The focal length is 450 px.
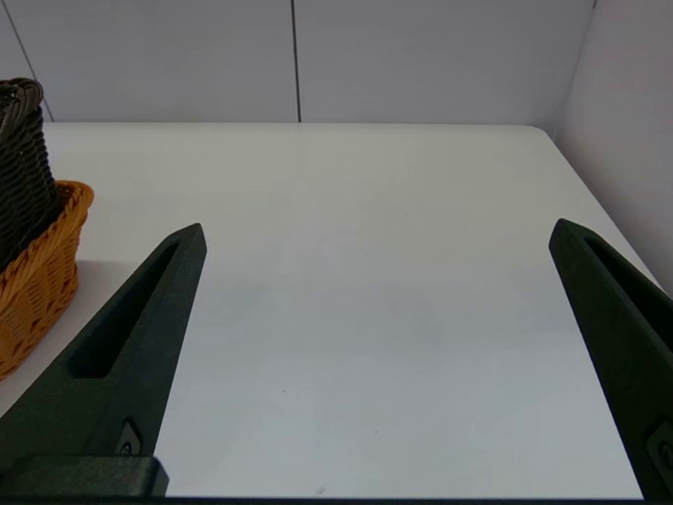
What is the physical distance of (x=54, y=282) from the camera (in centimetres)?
36.8

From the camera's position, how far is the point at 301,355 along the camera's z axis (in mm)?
349

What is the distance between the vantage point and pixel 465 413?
30.6cm

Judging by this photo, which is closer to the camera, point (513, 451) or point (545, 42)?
point (513, 451)

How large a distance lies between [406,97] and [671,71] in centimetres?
33.4

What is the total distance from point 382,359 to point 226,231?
22.9 cm

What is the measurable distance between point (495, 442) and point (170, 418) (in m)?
0.217

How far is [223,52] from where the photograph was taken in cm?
65.7

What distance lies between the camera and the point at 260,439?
0.296 m

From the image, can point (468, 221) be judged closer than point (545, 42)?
Yes

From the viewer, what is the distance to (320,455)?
286 mm

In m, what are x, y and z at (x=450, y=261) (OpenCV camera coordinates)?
(0.108, 0.009, 0.431)

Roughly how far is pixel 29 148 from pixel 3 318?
128mm

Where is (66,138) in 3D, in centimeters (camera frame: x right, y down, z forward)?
(-41.3, -17.4, 68.6)

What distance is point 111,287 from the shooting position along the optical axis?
41.7 cm

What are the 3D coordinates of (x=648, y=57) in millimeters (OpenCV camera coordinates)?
(343, -214, 496)

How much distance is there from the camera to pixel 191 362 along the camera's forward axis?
34.7 centimetres

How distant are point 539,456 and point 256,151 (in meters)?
0.500

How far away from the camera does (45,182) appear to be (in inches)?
14.28

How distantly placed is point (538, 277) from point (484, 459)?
0.192 m

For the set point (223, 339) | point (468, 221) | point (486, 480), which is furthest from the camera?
point (468, 221)

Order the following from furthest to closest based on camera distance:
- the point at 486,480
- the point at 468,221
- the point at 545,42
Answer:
1. the point at 545,42
2. the point at 468,221
3. the point at 486,480

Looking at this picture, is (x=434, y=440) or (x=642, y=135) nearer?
(x=434, y=440)
